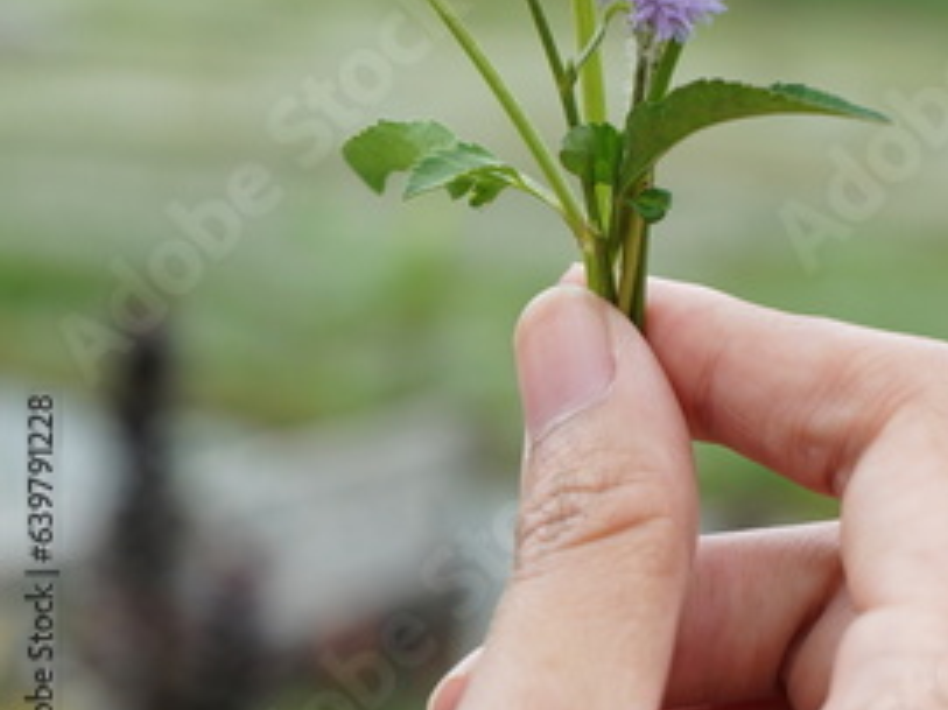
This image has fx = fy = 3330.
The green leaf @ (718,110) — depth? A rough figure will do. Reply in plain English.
The green leaf @ (718,110) appears at a camera distance of 15 inches.
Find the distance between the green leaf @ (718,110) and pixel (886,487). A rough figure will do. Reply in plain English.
A straight line from the green leaf @ (718,110) to pixel (886,487) would be 2 inches long.
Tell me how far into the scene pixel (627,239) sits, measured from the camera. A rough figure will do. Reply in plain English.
The distance between the lens and pixel (627,239) is 16 inches.
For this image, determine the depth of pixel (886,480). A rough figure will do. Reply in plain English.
The distance from the camera to pixel (886,480) is 15 inches.
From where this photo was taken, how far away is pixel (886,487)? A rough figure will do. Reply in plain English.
From the lens, pixel (886,487) is about 15 inches away.
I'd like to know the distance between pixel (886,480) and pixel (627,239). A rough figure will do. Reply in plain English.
The Euclidean distance from pixel (886,480) to pixel (627,239) measures 2 inches.
